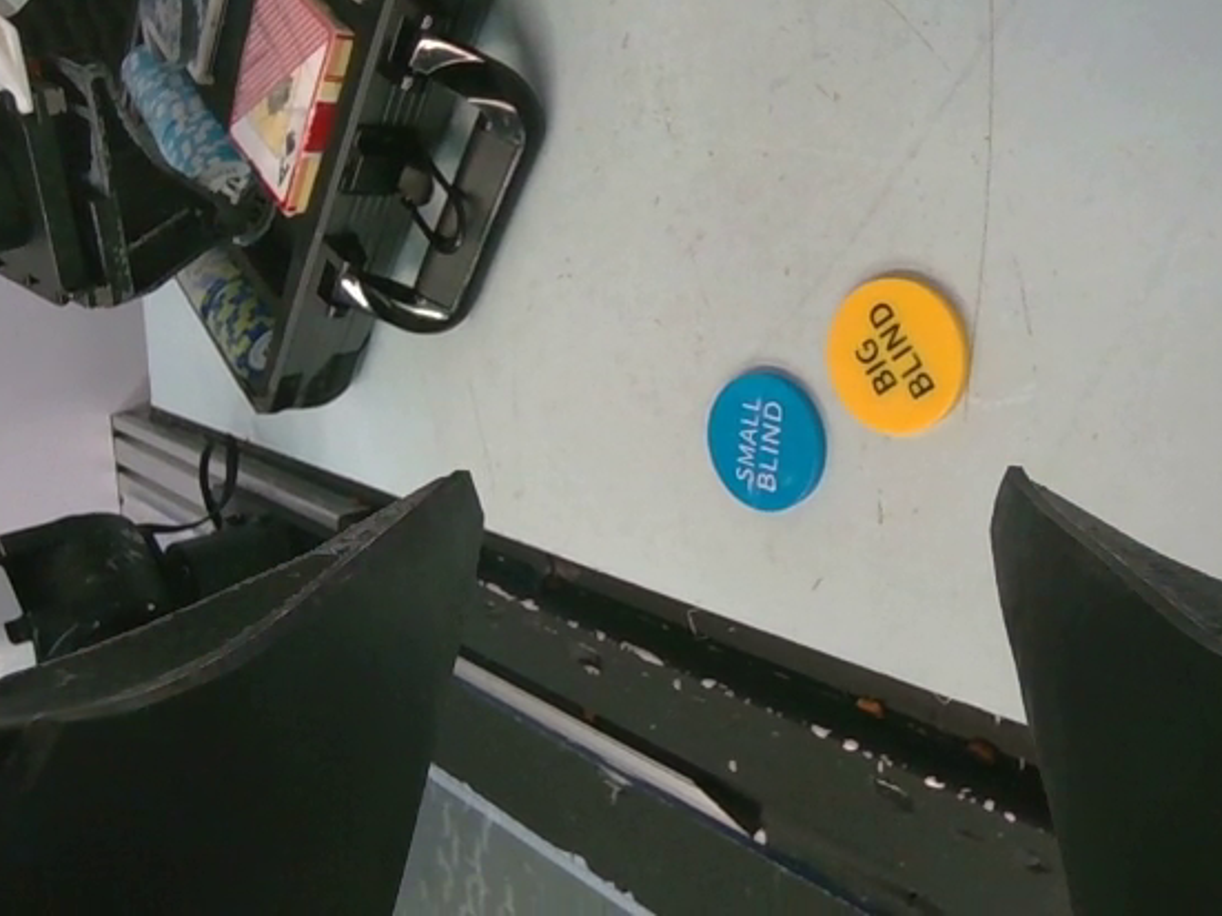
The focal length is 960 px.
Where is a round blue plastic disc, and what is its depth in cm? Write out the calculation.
Pixel: (764, 418)
Endpoints: (737, 380), (797, 501)
Size in the image = √((797 - 737)² + (501 - 380)²) = 135 px
Physical size ≈ 4.8 cm
Depth = focal length × physical size / size in the image = 960 × 4.8 / 135 = 34.1 cm
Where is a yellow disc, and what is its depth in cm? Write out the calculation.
Pixel: (901, 340)
Endpoints: (898, 278), (898, 435)
Size in the image = 435 - 278 = 157 px
Physical size ≈ 5.0 cm
Depth = focal length × physical size / size in the image = 960 × 5.0 / 157 = 30.6 cm
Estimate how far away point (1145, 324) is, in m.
0.259
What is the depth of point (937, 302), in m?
0.294
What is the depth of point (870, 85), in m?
0.303
